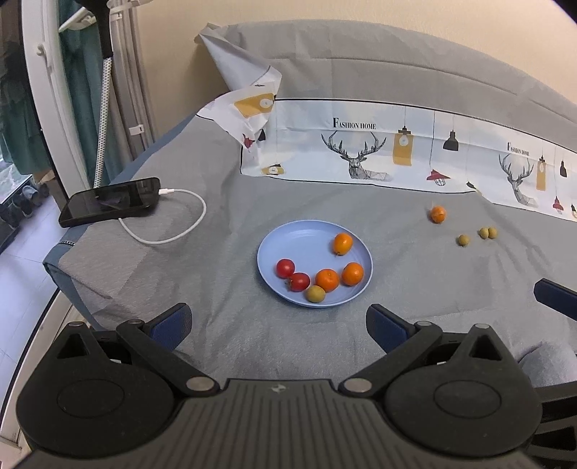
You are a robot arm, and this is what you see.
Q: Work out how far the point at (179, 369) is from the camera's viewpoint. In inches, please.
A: I'd estimate 2.6 in.
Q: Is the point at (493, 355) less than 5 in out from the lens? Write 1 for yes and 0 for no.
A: 1
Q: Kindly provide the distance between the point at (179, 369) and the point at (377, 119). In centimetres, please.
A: approx 78.8 cm
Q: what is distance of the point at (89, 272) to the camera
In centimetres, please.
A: The camera is 24.4 cm from the point at (89, 272).
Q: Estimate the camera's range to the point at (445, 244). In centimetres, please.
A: It's roughly 49.9 cm from the lens.
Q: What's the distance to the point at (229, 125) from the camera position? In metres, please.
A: Approximately 0.593 m.
